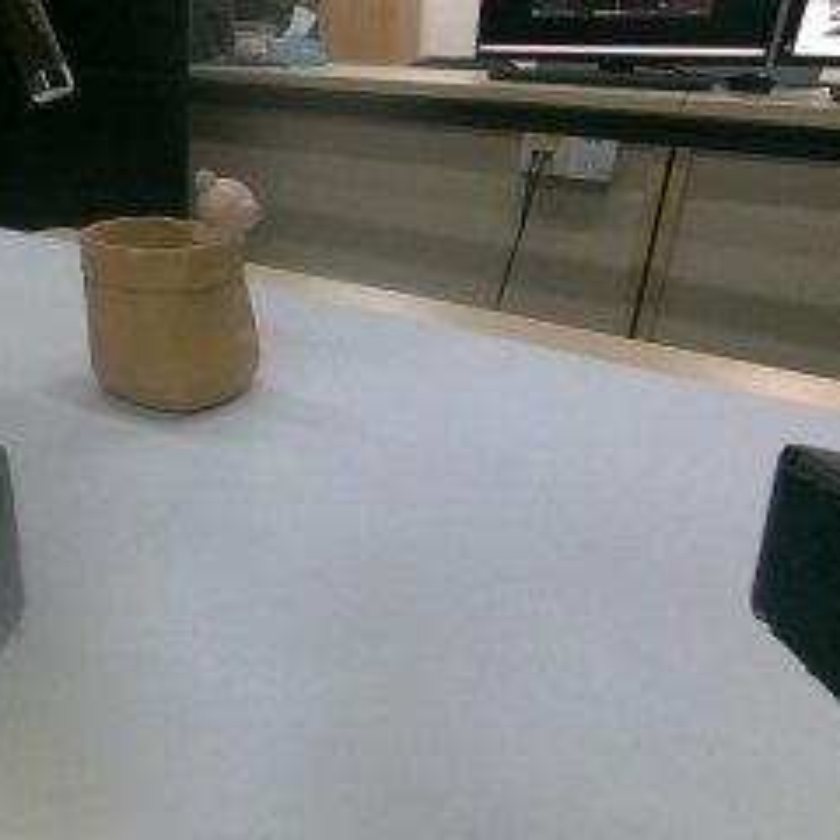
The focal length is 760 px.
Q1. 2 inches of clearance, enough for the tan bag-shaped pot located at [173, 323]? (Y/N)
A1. N

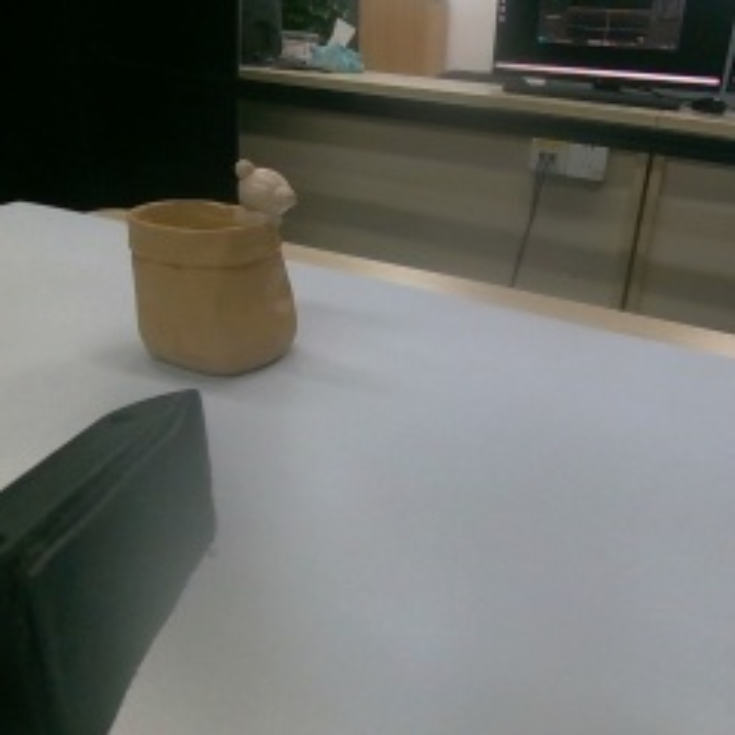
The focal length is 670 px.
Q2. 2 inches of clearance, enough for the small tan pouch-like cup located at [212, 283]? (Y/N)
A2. N

